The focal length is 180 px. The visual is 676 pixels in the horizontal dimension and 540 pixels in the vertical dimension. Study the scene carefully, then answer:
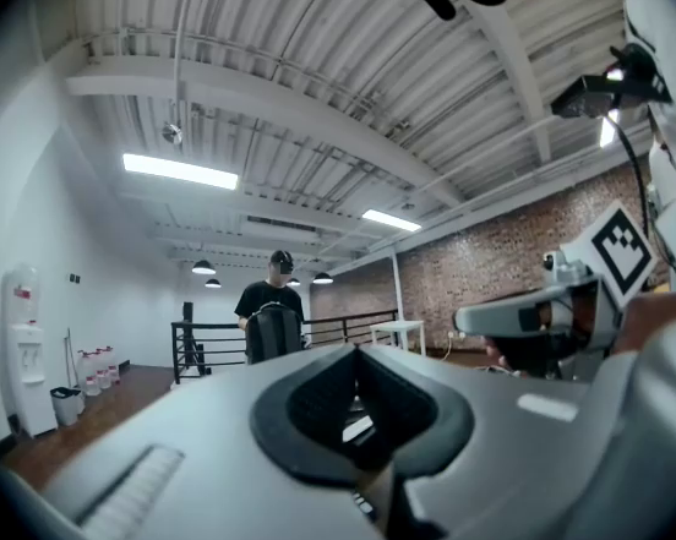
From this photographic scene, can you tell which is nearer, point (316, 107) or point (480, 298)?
point (316, 107)

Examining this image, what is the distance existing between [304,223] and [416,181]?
204.5 centimetres

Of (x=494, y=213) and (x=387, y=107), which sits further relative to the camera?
(x=494, y=213)

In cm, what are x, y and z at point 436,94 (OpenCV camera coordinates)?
(95.1, -171.7, 119.9)

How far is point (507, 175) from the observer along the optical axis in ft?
7.36

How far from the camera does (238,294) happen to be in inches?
226.15

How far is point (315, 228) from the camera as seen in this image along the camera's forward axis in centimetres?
383.0

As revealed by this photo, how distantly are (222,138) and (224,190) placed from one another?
1.04 metres

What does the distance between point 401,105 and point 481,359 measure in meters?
3.82

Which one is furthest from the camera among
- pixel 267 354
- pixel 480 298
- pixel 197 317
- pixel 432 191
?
pixel 197 317

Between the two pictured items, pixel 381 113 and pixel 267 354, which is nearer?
pixel 267 354

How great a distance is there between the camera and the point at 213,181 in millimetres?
1525

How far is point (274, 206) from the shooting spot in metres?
2.96

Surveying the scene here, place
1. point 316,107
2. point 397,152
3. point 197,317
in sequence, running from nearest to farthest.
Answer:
point 316,107
point 397,152
point 197,317

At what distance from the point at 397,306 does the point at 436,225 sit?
7.082 feet

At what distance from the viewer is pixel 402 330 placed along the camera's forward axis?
9.299 ft

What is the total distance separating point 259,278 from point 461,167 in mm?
6239

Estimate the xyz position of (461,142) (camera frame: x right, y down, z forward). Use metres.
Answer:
(1.587, -1.640, 1.763)

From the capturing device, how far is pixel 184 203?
218.7cm

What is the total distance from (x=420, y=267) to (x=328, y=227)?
2.27m

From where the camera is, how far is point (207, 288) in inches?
206.90

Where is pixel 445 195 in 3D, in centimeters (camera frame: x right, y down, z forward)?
(167.1, -115.6, 246.2)

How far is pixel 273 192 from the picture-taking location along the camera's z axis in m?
2.81
